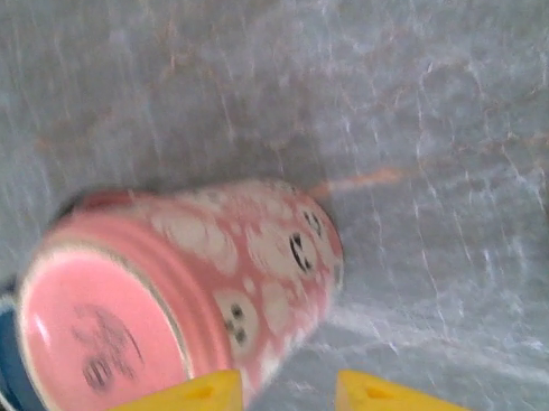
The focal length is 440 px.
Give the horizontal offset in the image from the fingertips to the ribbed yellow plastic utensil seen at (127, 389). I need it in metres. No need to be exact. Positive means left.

ribbed yellow plastic utensil not found

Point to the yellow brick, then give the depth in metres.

no yellow brick in this image

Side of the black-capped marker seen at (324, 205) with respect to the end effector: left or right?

not in the image

